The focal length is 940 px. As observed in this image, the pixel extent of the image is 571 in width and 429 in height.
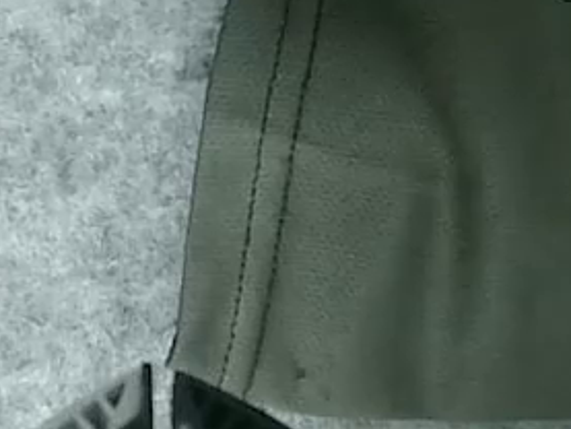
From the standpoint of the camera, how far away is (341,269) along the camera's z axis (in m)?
0.175

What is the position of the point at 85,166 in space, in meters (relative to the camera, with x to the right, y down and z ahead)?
(-0.035, -0.009, 0.163)

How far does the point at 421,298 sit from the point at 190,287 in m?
0.045

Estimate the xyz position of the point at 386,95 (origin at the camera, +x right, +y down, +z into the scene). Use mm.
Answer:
(17, -20, 163)

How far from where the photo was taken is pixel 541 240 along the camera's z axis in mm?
179

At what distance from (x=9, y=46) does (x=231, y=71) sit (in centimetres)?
3.7

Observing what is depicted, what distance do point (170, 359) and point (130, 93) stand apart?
0.176ft

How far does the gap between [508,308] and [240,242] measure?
0.180 feet

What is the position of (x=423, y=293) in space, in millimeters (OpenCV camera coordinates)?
(26, 15, 181)

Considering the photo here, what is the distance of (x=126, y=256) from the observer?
172mm

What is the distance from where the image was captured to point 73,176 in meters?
0.163

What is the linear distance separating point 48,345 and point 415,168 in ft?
0.249

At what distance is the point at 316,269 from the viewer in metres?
0.174

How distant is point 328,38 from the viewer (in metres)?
0.157

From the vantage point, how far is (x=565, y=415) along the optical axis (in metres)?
0.199

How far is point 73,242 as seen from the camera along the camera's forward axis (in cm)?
16.8

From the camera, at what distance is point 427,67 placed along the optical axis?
0.162 meters

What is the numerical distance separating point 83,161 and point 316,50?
0.146 ft
